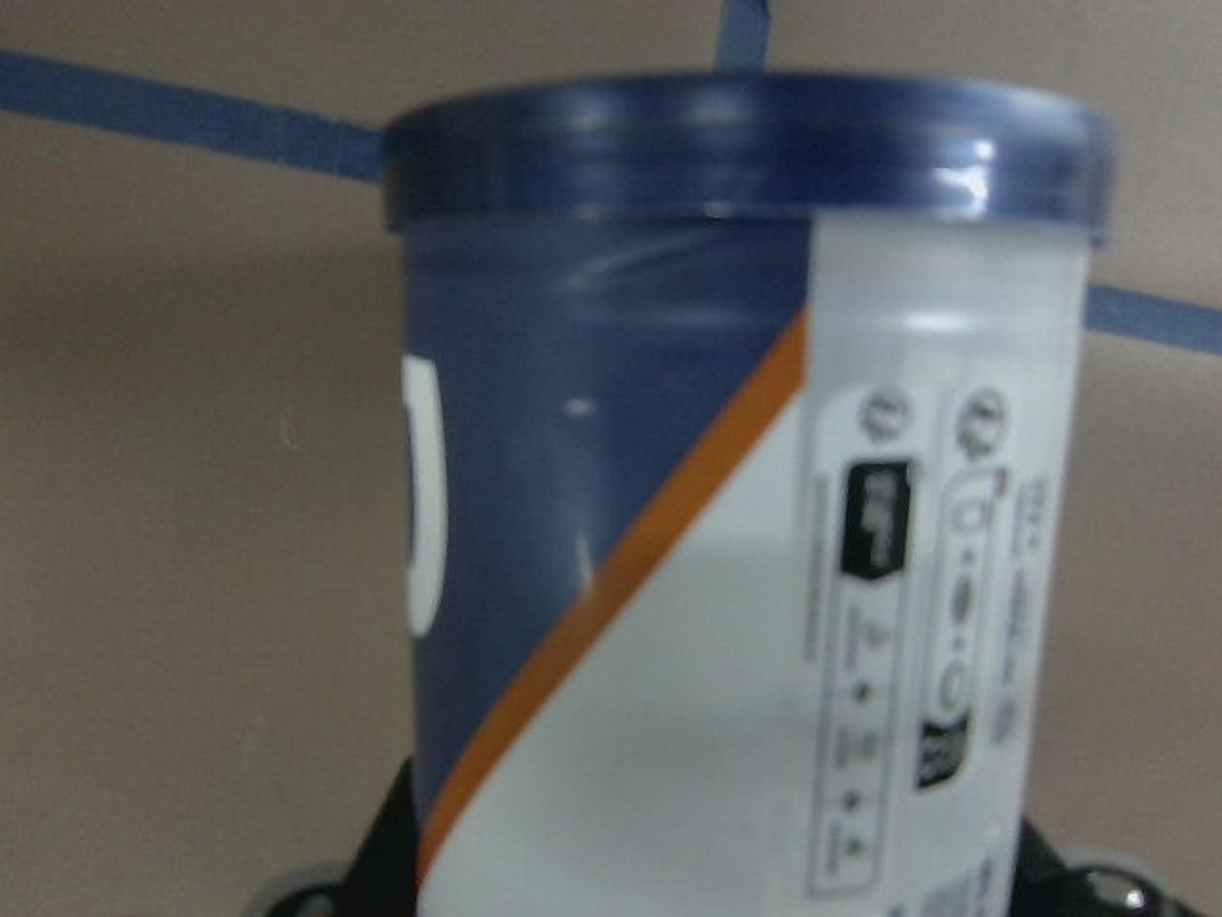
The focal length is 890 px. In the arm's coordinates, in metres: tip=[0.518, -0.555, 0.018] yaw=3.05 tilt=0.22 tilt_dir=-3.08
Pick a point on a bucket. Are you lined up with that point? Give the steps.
Bucket: pixel (745, 329)
Spot straight below the gripper: (654, 740)
Offset right in the image ≈ -0.016 m (measured in the arm's xy plane; from this camera angle, the point appears right of the landing spot)
Offset up in the image ≈ 0.075 m
Image right, in the arm's axes = (cos(yaw), sin(yaw)) = (cos(3.05), sin(3.05)) = (-0.996, 0.091)
Image up, in the arm's axes = (-sin(yaw), cos(yaw)) = (-0.091, -0.996)
Move = offset right * image right + offset up * image up = -0.016 * (-0.996, 0.091) + 0.075 * (-0.091, -0.996) = (0.009, -0.076) m
New position = tip + move = (0.518, -0.555) + (0.009, -0.076) = (0.527, -0.631) m
Distance to move = sqrt(0.009^2 + (-0.076)^2) = 0.077 m
Lined up (within 0.02 m)? 0.077 >= 0.02, so no
